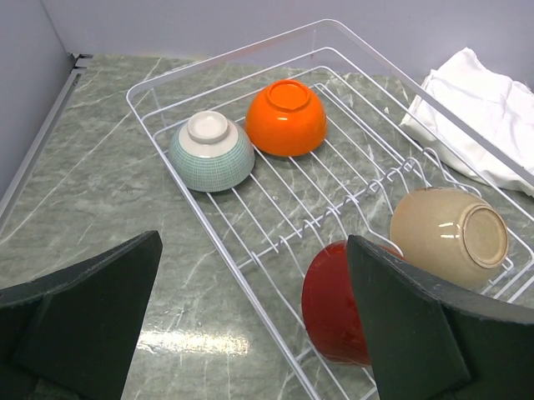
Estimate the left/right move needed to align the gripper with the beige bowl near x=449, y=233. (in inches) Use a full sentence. The lateral offset of the beige bowl near x=449, y=233 from the gripper fingertips is 6.7 inches to the right.
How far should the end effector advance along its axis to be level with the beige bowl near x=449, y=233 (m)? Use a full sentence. In the gripper's forward direction, the gap from the tips to the beige bowl near x=449, y=233 measures 0.086 metres.
